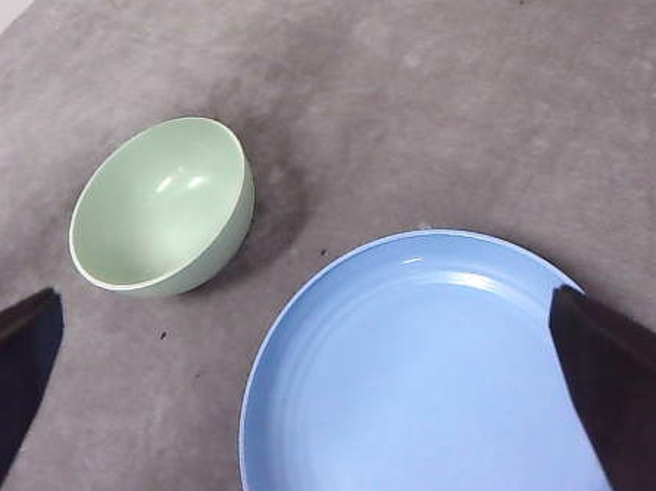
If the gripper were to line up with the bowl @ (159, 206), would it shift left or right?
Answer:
left
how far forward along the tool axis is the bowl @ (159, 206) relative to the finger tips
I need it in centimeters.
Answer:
36.8 centimeters
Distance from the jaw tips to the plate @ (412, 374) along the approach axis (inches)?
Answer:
7.5 inches
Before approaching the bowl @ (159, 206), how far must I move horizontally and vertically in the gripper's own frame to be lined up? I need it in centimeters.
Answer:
left: 11.6 centimeters and down: 16.0 centimeters
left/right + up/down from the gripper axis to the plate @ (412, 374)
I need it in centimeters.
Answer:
right: 5.8 centimeters and down: 17.4 centimeters
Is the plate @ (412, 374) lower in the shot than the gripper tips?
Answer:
yes
